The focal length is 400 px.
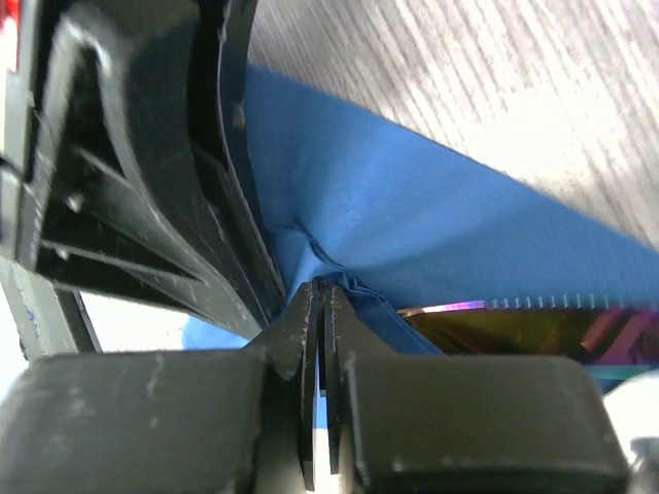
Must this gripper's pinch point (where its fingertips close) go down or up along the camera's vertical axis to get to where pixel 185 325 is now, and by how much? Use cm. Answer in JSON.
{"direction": "down", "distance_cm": 2.3}

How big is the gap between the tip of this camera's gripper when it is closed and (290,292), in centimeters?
1.7

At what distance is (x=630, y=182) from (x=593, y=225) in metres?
0.013

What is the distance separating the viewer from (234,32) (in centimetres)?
9.6

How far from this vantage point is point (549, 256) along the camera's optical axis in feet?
0.351

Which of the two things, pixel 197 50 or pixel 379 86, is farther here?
pixel 379 86

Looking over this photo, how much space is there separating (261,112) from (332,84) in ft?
0.109

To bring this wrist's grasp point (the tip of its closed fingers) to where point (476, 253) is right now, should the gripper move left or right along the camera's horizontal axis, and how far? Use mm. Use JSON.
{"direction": "right", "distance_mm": 46}

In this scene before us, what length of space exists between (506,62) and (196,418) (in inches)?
4.39

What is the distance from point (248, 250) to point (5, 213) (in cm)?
6.6

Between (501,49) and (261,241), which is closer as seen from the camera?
(501,49)

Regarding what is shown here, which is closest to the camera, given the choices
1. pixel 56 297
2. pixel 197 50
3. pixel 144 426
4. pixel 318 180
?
pixel 144 426

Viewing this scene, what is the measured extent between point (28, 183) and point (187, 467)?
0.088 m

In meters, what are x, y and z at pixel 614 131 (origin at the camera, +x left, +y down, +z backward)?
(-0.068, -0.028, -0.095)

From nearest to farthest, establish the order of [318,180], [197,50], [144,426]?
[144,426] < [197,50] < [318,180]

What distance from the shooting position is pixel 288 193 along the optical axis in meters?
0.155

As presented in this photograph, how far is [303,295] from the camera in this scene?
12.9cm

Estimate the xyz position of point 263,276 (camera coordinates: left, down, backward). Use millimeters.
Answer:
(25, 11, -146)

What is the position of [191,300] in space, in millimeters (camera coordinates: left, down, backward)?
(50, 19, -144)

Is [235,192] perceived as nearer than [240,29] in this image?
No

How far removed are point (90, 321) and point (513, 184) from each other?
0.294 metres

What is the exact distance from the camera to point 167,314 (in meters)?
0.225

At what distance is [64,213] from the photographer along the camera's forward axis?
109mm

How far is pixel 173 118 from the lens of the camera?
0.085 meters

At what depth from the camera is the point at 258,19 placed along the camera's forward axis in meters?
0.148

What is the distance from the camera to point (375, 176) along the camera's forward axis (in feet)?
0.437

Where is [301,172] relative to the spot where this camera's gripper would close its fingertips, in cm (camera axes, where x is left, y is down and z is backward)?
(0.8, -4.6, -0.1)
